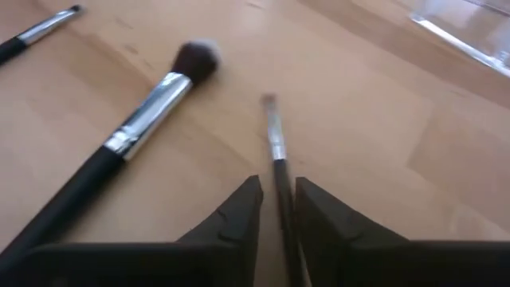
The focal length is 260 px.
**Question:** Cutting a strip off one side of this photo to lose the silver ferrule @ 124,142 but keep the makeup brush @ 17,45, which side should I cut, right or left?
**Answer:** right

**Question:** Sweeping your eyes across the image from left to right, which do you reach first, the thin brush @ 275,135 or the silver ferrule?
**Answer:** the silver ferrule

**Question:** Numbering the items starting from the image's right edge, which gets number 1, the thin brush @ 275,135 or the makeup brush @ 17,45?
**Answer:** the thin brush

**Question:** If the photo were a map with north at the top, would the silver ferrule be south of the makeup brush @ 17,45?
**Answer:** yes

